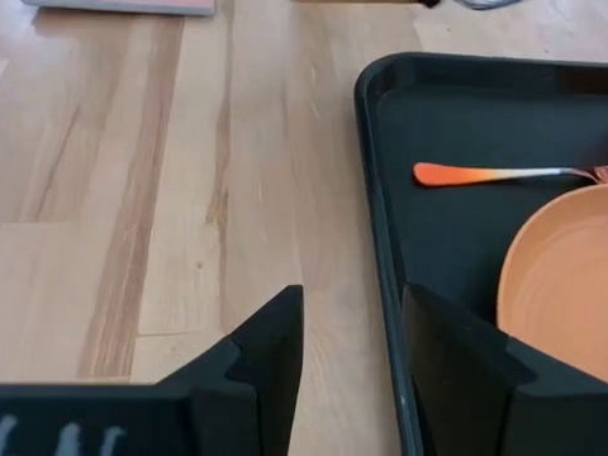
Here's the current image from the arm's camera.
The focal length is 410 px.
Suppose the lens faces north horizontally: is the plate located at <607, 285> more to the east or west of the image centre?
East.
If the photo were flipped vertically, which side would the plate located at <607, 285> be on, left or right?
Right.
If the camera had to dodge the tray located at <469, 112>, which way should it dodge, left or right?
Left.
